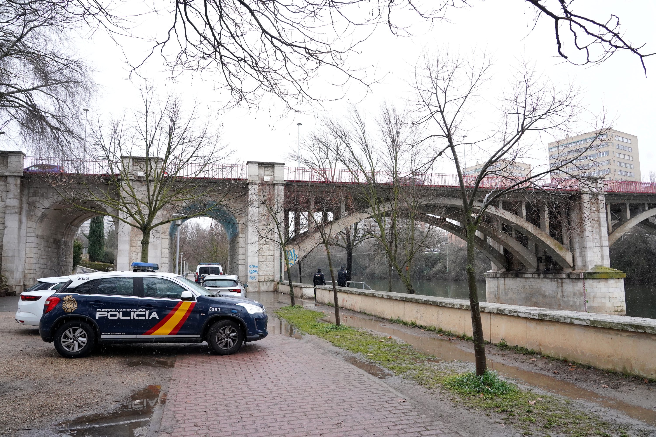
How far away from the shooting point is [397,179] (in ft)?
62.2

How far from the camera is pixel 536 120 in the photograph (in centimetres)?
635

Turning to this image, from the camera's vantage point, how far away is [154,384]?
6.09 metres

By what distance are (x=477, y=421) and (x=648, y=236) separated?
56.7 metres

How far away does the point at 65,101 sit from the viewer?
8.97 metres

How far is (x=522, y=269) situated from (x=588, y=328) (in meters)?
37.1

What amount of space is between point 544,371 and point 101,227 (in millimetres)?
55842

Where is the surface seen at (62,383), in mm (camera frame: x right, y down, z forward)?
(-3652, 2264, 5984)

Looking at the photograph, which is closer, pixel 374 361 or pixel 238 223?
pixel 374 361

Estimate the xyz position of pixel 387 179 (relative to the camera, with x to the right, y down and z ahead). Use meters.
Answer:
(3.10, -2.03, 22.75)

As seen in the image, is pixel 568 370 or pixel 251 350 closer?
pixel 568 370

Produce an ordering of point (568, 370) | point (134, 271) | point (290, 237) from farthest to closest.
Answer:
point (290, 237)
point (134, 271)
point (568, 370)

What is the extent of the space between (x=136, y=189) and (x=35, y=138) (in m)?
14.5

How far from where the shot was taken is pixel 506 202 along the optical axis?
3419 cm

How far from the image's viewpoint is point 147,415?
15.4ft

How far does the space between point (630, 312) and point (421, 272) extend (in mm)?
36547

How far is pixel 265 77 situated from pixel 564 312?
6.14 meters

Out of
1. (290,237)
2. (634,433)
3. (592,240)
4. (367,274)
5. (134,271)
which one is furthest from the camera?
(367,274)

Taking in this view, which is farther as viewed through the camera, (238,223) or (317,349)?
(238,223)

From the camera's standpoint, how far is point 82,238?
79.4 metres

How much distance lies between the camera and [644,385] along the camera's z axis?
5.49m

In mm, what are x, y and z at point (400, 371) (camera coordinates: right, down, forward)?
(1107, 2336, 6633)

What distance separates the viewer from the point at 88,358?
7594mm
